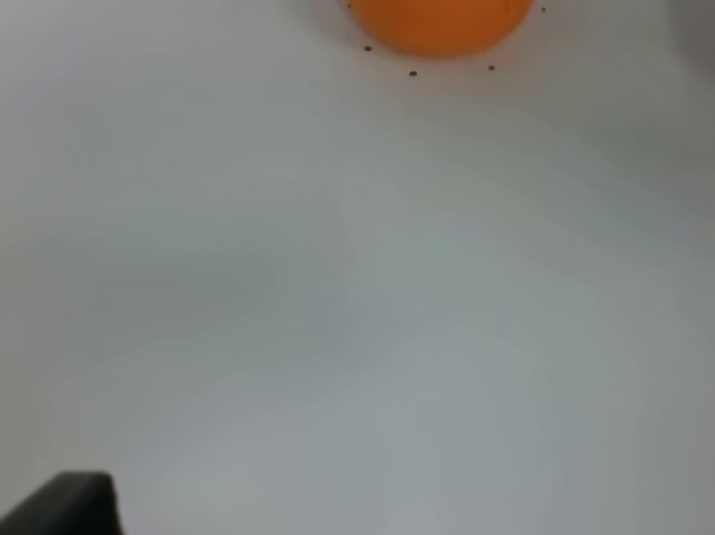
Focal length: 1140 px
Query: Could you estimate how far the spot at (208,208) is from the camera? Use cm. Tell me briefly.
Result: Approximately 46.6 cm.
Query: Could you estimate how far the spot at (6,259) is from the camera? Use cm. Tell me briefly.
Result: Approximately 45.6 cm.
Query: Could you estimate how far the spot at (334,396) is from the camera? Use cm. Tell me briefly.
Result: Approximately 41.8 cm.
Query: Could you estimate how far the spot at (327,304) is from the camera? Use cm. Tell me briefly.
Result: Approximately 43.9 cm.
Query: Could you estimate how far the spot at (689,347) is from the camera? Use cm. Tell me briefly.
Result: Approximately 42.4 cm.
Query: Could you estimate how far the spot at (574,91) is from the camera? Use cm. Tell me briefly.
Result: Approximately 49.3 cm.
Query: Tell me how far into the scene the spot at (127,449) sits, measured from the camera. Use cm. Tell me briefly.
Result: I'd say 41.1 cm.
